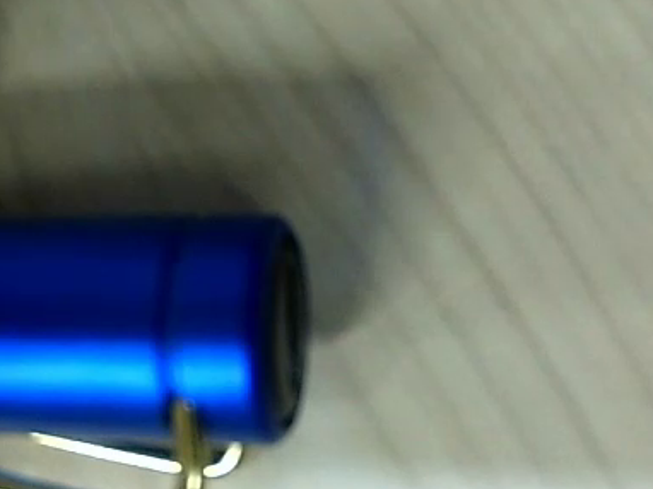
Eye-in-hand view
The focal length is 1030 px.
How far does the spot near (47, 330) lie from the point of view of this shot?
4.7 centimeters
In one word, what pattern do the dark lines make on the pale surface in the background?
Stripes
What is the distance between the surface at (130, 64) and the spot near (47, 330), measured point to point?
2.2 centimeters
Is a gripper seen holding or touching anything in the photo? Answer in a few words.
No gripper is visible
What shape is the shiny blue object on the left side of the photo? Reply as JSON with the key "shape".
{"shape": "cylinder"}
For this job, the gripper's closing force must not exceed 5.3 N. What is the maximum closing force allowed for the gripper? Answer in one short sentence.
The maximum closing force allowed is 5.3 N.
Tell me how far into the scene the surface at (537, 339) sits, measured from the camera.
5.7 centimeters
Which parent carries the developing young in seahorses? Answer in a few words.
The male seahorse
